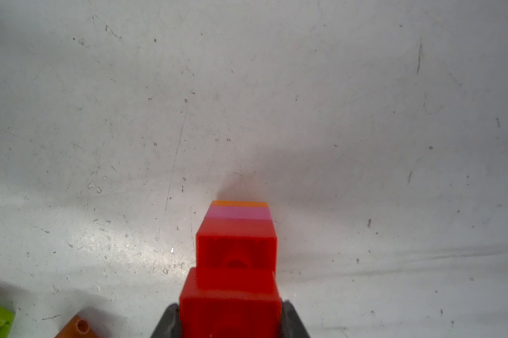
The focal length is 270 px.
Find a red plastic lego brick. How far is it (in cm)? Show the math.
Pixel: (231, 304)
Endpoints: (182, 331), (278, 333)
Size in pixels = sqrt((278 - 182)**2 + (333 - 331)**2) = 96 px
True size ~ 2.9 cm
Distance = focal length * true size / size in pixels = 270 * 2.9 / 96 = 8.2 cm
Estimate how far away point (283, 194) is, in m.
0.153
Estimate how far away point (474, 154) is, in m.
0.144
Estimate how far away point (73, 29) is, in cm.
14.9
